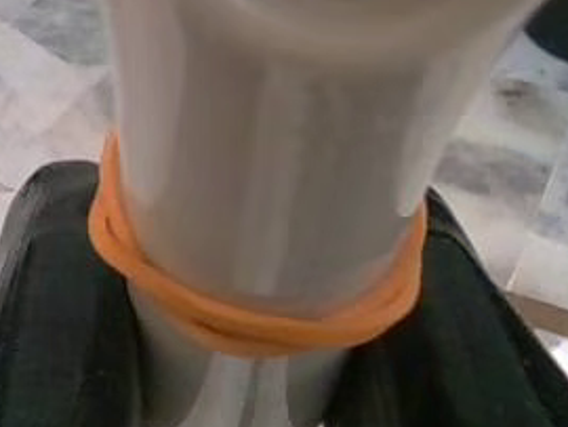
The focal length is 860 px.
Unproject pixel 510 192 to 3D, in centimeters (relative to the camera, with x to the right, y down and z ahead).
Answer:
(28.4, -2.9, 114.5)

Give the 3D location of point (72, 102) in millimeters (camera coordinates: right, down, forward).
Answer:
(-307, -162, 1210)

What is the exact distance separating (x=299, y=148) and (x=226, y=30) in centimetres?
1.0

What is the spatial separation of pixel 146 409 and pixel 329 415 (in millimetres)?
21

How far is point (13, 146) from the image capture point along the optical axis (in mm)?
1146

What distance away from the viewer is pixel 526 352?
0.077 metres

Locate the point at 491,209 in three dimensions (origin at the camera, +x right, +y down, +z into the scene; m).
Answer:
(0.256, -0.008, 1.123)

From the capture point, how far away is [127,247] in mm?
64

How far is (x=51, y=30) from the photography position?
4.315 ft

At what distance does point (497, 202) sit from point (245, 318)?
1.099 m

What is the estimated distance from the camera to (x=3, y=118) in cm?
118.0

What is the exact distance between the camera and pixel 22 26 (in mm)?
1320

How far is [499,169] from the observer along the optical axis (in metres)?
1.169

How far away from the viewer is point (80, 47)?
4.232 feet

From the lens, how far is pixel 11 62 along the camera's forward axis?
126.0 centimetres
